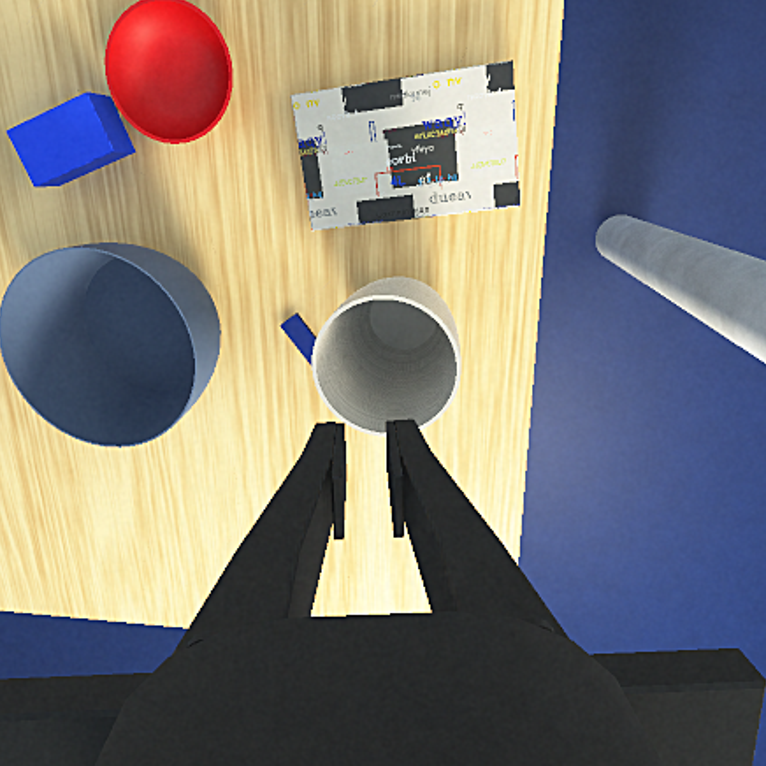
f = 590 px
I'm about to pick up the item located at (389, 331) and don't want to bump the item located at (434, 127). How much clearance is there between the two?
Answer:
4.2 centimeters.
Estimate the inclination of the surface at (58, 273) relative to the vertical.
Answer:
10°.
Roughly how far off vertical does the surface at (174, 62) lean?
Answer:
90°.
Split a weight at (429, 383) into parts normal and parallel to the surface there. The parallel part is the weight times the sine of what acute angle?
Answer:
85°.
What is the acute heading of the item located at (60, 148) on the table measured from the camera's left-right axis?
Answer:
20°.
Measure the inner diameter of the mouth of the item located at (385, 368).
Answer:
8.9 centimeters.
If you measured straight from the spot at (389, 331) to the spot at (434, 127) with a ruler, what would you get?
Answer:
16.4 centimeters.
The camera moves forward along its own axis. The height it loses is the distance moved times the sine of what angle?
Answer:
68°.
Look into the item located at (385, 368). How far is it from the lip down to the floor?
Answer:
13.0 centimeters.
